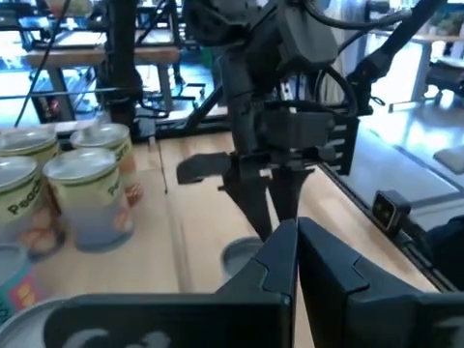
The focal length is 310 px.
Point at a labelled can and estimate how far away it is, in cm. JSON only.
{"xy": [81, 172], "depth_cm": 31.3}
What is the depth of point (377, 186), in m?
2.19
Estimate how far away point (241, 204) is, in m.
0.32
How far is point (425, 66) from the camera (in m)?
3.57
